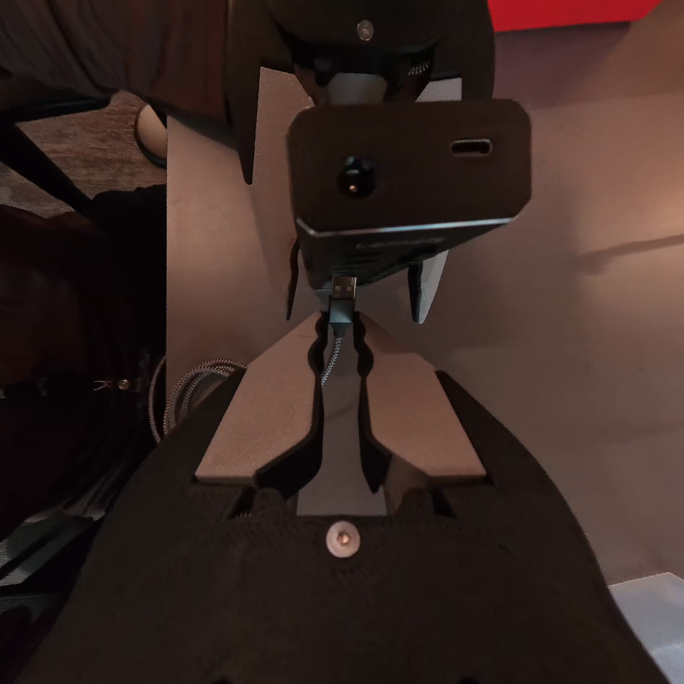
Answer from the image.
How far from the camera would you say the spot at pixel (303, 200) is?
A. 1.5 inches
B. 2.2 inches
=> B
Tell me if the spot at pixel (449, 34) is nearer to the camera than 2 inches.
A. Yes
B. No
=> B
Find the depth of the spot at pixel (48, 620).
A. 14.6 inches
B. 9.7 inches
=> B
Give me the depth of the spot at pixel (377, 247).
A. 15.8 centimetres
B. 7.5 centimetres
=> B
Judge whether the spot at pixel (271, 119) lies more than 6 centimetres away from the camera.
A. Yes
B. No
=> A
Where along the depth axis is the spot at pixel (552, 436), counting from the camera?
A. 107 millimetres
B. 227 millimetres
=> B
